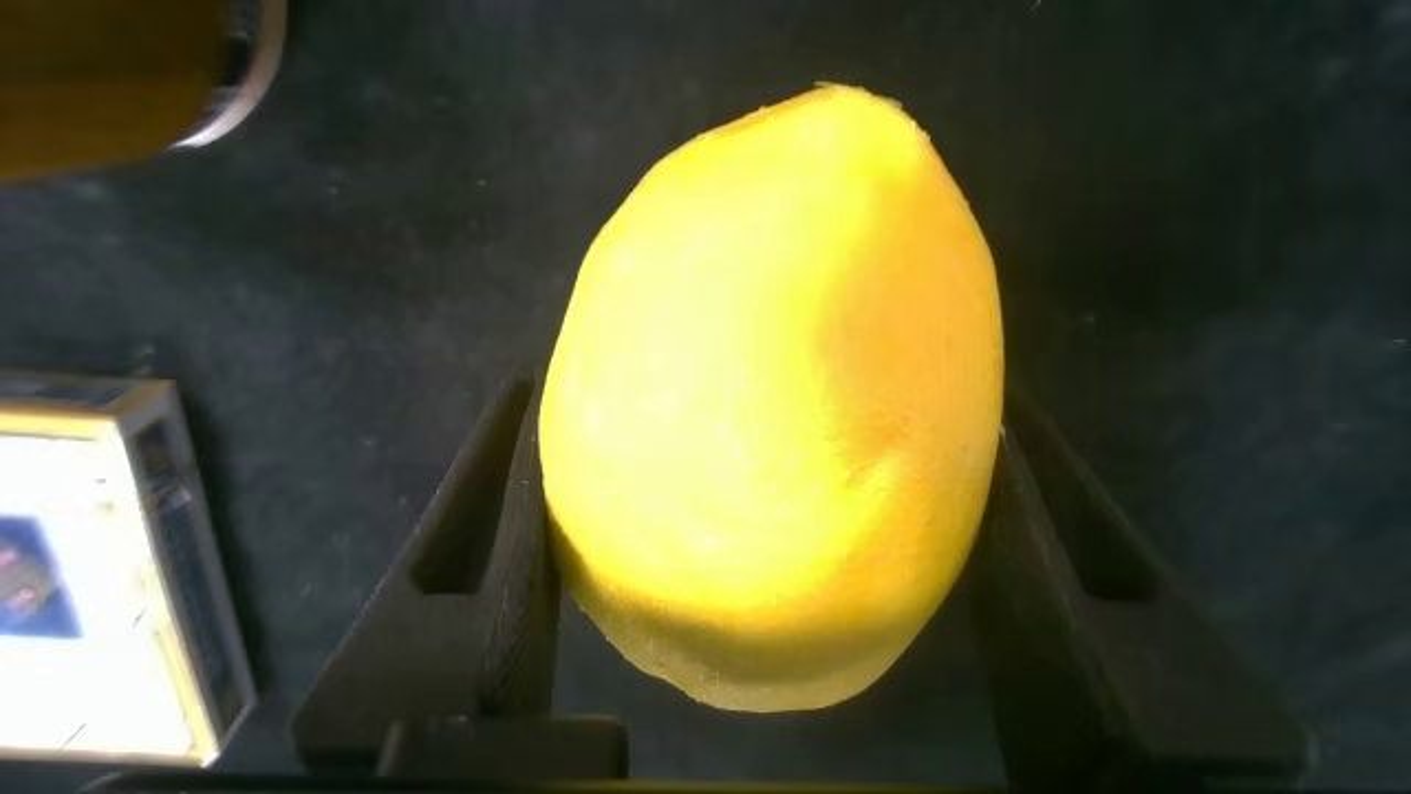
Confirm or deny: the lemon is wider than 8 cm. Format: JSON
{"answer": false}

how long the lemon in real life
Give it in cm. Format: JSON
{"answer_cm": 8.9}

